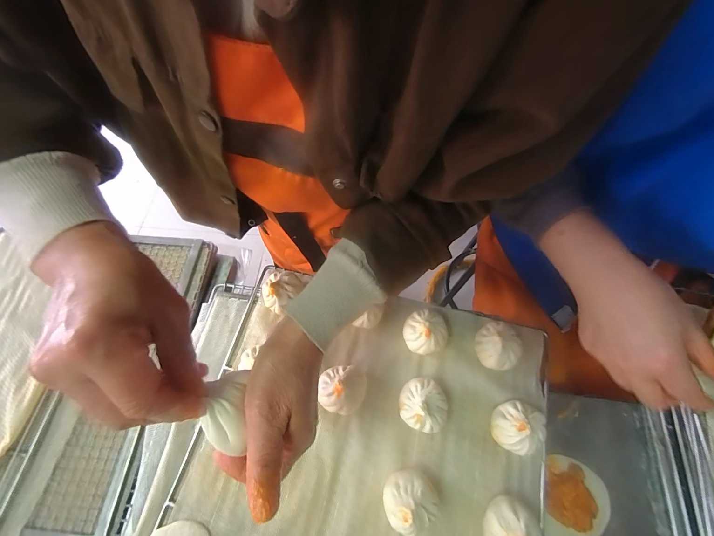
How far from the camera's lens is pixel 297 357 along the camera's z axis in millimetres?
214

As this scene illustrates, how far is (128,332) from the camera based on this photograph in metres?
0.165

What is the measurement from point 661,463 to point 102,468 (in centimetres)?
67.8

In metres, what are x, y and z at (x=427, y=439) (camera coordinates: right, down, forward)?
(0.080, 0.194, 0.350)

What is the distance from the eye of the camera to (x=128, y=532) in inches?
13.31

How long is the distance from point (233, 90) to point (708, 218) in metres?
0.429

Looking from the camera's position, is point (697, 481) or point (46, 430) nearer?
point (697, 481)

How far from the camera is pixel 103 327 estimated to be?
156 mm

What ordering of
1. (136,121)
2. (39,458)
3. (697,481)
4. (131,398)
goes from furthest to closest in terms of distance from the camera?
(39,458) → (697,481) → (136,121) → (131,398)

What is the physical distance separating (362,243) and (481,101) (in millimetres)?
123

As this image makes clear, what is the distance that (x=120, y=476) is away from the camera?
1.219 ft

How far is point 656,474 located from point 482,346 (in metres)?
0.266

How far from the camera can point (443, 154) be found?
18.5 centimetres

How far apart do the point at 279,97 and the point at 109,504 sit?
47.8cm

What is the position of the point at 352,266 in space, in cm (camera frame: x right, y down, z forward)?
(-0.3, -0.1, 23.8)

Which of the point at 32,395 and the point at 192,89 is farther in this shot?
the point at 32,395

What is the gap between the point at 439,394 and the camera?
0.342 metres

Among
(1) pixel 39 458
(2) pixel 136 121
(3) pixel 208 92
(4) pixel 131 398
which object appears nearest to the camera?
(4) pixel 131 398

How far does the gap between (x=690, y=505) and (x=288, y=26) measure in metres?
0.575

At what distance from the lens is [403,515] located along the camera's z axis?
11.51 inches

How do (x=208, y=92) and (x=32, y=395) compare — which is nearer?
(x=208, y=92)

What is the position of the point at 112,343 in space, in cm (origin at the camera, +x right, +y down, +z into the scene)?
(-12.3, 3.8, 15.6)

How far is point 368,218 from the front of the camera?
250mm
